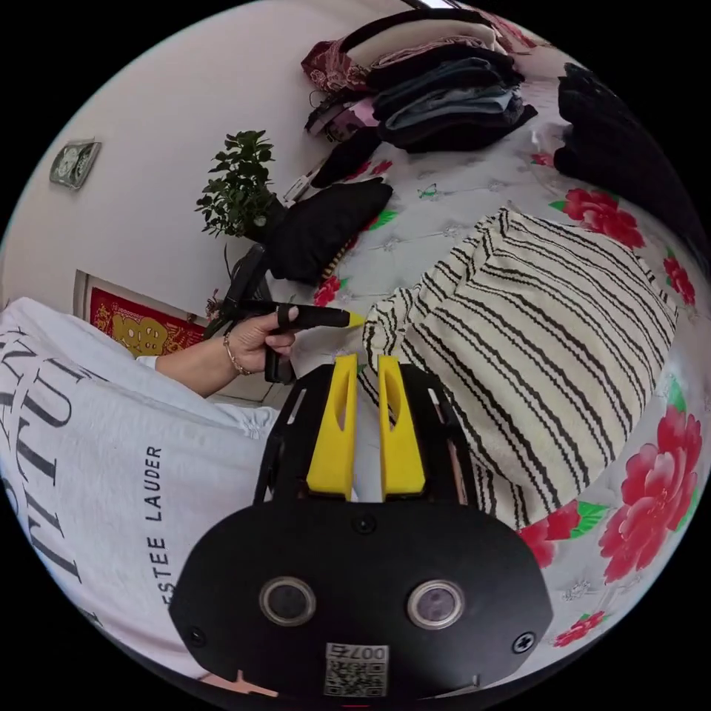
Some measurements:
The spot at pixel (327, 344) has a depth from the camera of 38.5 centimetres.
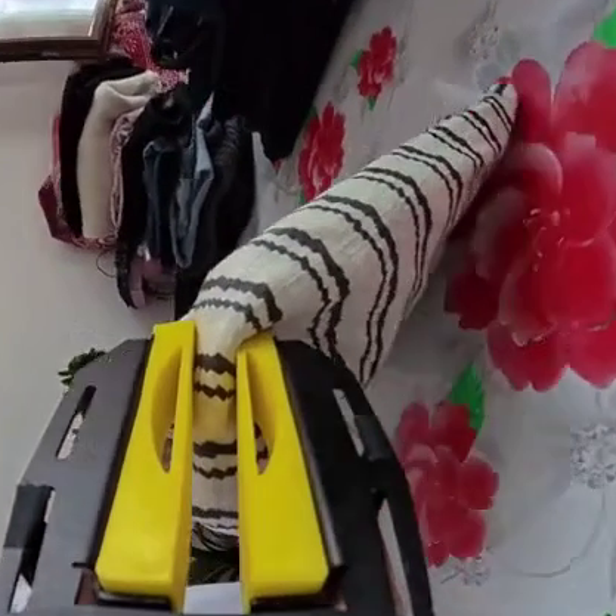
The spot at pixel (39, 299) has a depth from the camera of 150.5 centimetres.
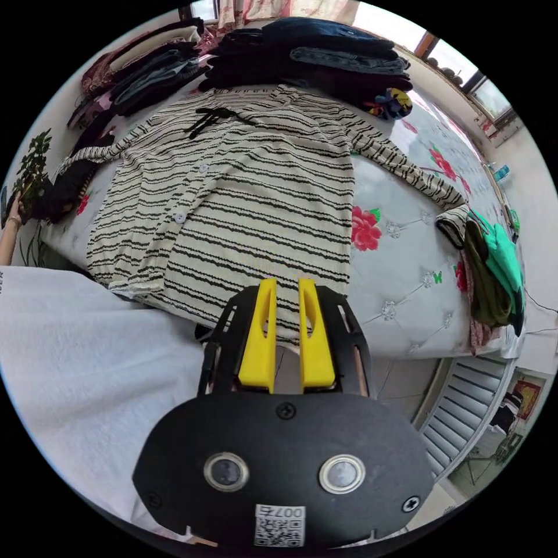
The spot at pixel (188, 168) has a depth from the camera of 24.8 centimetres.
